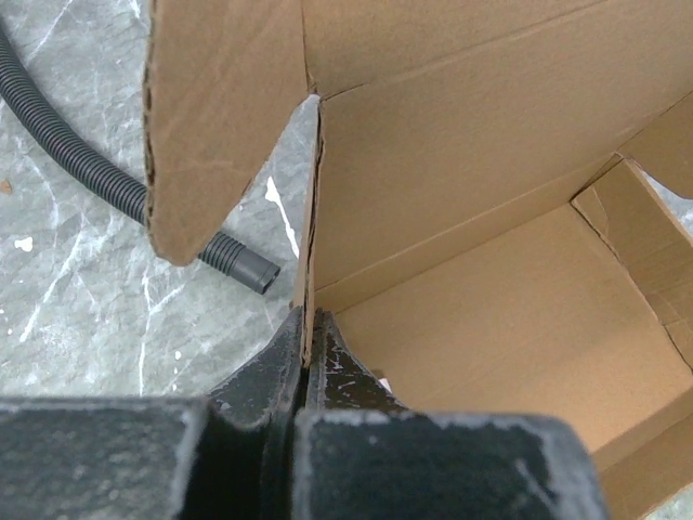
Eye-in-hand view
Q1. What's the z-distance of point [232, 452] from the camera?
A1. I'd estimate 4.3 cm.

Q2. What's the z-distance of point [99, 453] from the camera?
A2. I'd estimate 3.1 cm.

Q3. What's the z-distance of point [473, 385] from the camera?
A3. I'd estimate 33.1 cm.

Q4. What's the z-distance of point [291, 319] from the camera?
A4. I'd estimate 13.2 cm.

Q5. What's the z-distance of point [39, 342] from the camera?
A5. I'd estimate 30.0 cm.

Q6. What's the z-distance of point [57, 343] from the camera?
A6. I'd estimate 30.1 cm.

